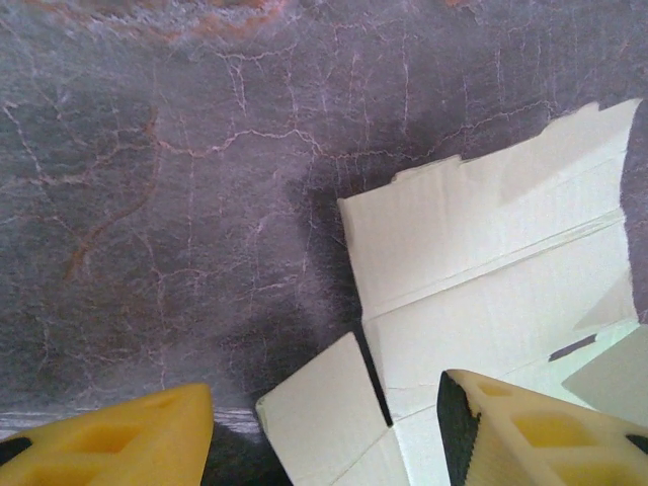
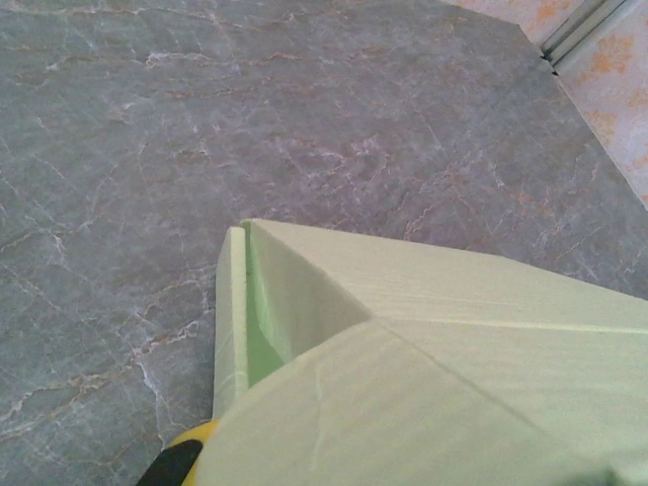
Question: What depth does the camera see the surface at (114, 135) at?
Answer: Its depth is about 0.194 m.

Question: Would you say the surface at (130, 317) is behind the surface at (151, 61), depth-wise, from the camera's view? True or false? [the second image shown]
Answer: False.

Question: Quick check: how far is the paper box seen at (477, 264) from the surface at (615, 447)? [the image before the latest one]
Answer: Approximately 0.071 m.

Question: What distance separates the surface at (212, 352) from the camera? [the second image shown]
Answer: That's 0.166 m.

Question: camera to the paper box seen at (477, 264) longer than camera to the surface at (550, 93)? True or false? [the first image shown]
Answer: False.

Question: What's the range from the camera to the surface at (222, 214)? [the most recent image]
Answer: The surface at (222, 214) sits about 0.199 m away.

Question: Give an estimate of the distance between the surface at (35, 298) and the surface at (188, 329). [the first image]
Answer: It's about 0.038 m.

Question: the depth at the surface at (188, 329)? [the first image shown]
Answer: Somewhere near 0.112 m.

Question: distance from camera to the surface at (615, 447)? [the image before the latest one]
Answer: Roughly 0.060 m from the viewpoint.

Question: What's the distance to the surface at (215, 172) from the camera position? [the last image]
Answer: I'd say 0.209 m.

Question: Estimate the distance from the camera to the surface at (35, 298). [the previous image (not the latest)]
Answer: About 0.093 m from the camera.

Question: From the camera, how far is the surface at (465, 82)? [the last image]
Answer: 0.378 m, roughly.

